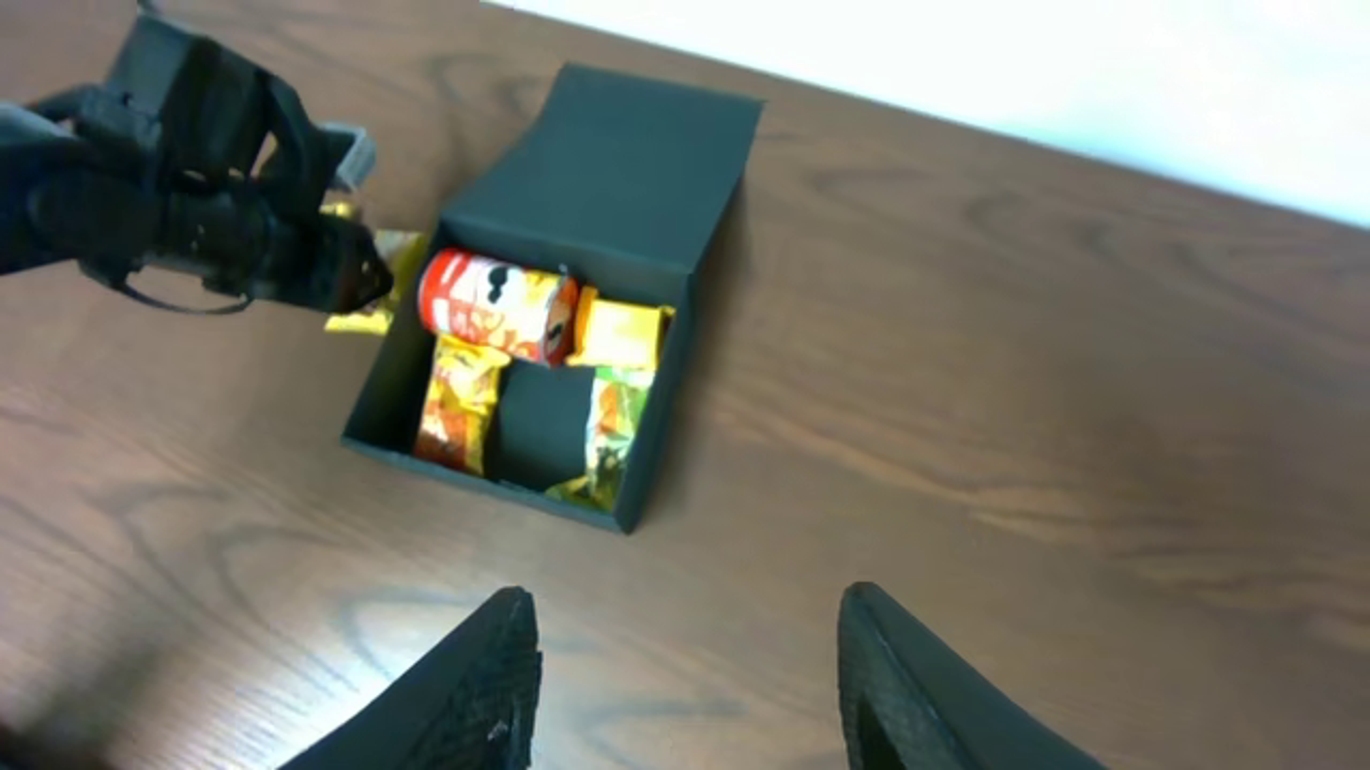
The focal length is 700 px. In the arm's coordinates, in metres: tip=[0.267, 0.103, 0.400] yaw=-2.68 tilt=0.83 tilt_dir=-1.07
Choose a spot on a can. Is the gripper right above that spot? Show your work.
Can: at (497, 302)
Where the gripper would land: (707, 664)
Gap right in the picture ≈ -0.149 m
Gap up in the picture ≈ 0.240 m
Picture right, in the arm's axes = (cos(yaw), sin(yaw)) = (cos(-2.68), sin(-2.68)) = (-0.895, -0.445)
Picture up, in the arm's axes = (-sin(yaw), cos(yaw)) = (0.445, -0.895)
Move = gap right × picture right + gap up × picture up = -0.149 × (-0.895, -0.445) + 0.240 × (0.445, -0.895) = (0.240, -0.148) m
New position = tip + move = (0.267, 0.103) + (0.240, -0.148) = (0.507, -0.045) m
Length of the move = √(0.240² + (-0.148)²) = 0.282 m
Lined up (within 0.02 m)? 0.282 ≥ 0.02, so no
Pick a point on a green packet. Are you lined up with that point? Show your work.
Green packet: at (621, 388)
Where the gripper would land: (707, 664)
Gap right in the picture ≈ -0.063 m
Gap up in the picture ≈ 0.194 m
Picture right, in the arm's axes = (cos(yaw), sin(yaw)) = (cos(-2.68), sin(-2.68)) = (-0.895, -0.445)
Picture up, in the arm's axes = (-sin(yaw), cos(yaw)) = (0.445, -0.895)
Move = gap right × picture right + gap up × picture up = -0.063 × (-0.895, -0.445) + 0.194 × (0.445, -0.895) = (0.143, -0.146) m
New position = tip + move = (0.267, 0.103) + (0.143, -0.146) = (0.410, -0.043) m
Length of the move = √(0.143² + (-0.146)²) = 0.204 m
Lined up (within 0.02 m)? 0.204 ≥ 0.02, so no
